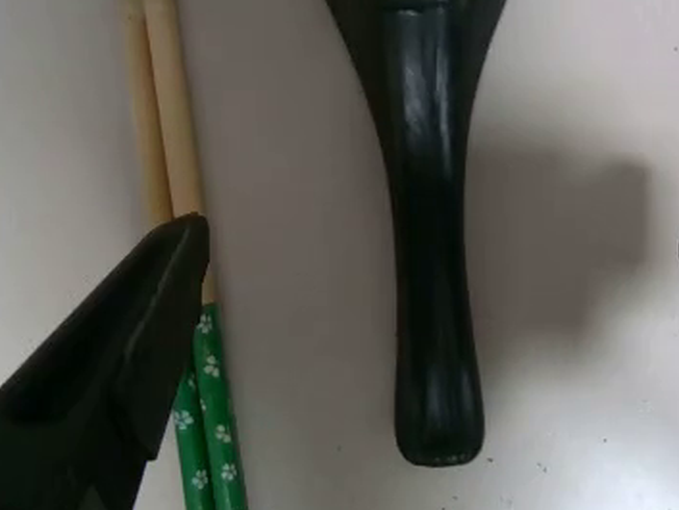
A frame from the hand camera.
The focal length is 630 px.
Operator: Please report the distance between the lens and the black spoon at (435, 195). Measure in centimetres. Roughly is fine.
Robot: 14 centimeters.
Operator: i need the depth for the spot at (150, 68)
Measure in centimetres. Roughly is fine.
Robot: 16 centimeters.
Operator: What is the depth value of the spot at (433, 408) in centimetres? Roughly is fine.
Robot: 15 centimeters.
